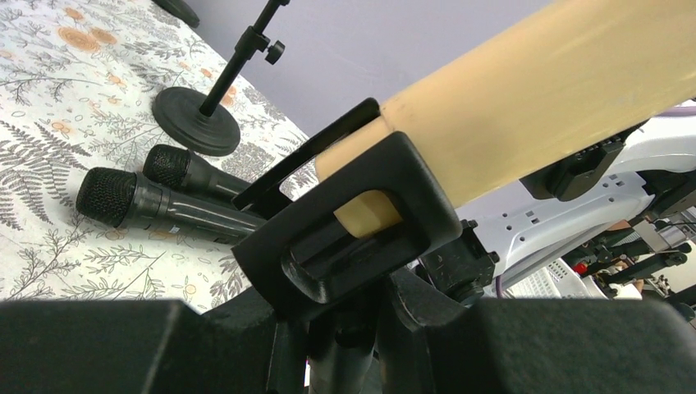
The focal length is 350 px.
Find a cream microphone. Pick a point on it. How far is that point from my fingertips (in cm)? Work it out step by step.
Where the fingertips would meet: at (344, 245), depth: about 14.9 cm
Cream microphone: at (588, 67), depth: about 7.1 cm
Forward = object depth - fingertip depth = 7.1 - 14.9 = -7.8 cm
Right of the fingertips: about 5.0 cm
Down from the fingertips: about -4.6 cm
Straight-line distance = sqrt(forward^2 + right^2 + down^2) = sqrt((-7.8)^2 + 5.0^2 + (-4.6)^2) = 10.3 cm
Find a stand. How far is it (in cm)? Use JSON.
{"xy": [192, 116], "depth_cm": 43.1}
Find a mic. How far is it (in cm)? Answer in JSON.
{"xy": [121, 200], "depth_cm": 27.1}
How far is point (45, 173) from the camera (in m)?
0.28
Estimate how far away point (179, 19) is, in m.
0.62
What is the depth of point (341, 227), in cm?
8.0
